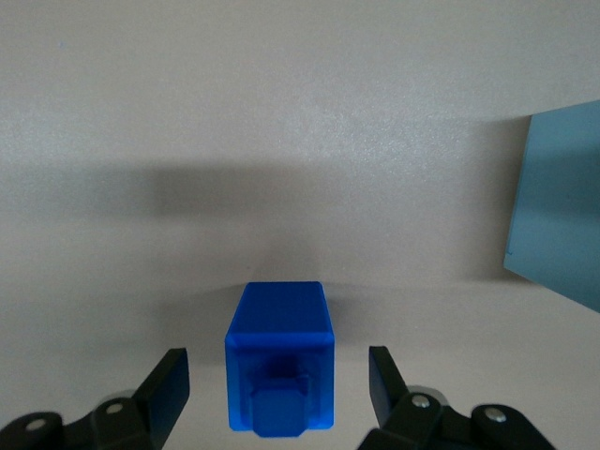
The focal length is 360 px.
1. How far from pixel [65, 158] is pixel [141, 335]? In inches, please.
4.4
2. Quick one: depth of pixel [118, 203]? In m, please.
0.205
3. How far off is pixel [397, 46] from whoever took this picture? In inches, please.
7.7
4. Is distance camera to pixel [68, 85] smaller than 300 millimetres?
Yep.
